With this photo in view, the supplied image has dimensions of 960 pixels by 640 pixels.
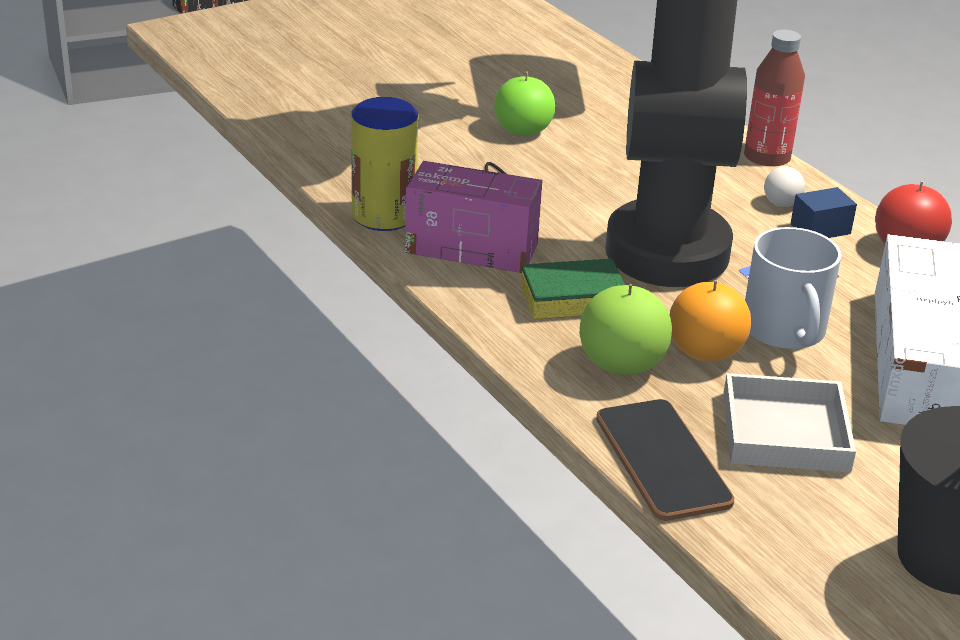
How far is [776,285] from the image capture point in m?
1.416

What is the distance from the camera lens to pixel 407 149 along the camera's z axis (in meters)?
1.545

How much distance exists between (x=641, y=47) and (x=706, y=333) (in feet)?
7.150

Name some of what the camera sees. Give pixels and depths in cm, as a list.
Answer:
- box (472, 216): 151.4 cm
- block (824, 212): 159.4 cm

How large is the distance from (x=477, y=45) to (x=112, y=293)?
2.951ft

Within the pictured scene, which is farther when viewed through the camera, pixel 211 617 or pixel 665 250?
pixel 211 617

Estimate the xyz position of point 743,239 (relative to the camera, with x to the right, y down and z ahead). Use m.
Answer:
(0.270, -0.083, 1.607)

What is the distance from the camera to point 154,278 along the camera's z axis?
2615 mm

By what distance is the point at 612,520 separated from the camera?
2.160m

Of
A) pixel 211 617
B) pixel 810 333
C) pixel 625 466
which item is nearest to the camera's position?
pixel 625 466

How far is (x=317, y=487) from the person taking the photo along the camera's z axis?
86.28 inches

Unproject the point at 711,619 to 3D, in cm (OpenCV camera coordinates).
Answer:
(29.7, 38.4, 201.0)

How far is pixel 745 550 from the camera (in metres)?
1.217

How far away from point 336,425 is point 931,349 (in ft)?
3.769

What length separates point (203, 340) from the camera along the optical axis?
247.3cm

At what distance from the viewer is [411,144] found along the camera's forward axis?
154.7 cm

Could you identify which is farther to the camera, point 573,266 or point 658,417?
point 573,266

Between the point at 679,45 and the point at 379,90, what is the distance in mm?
524
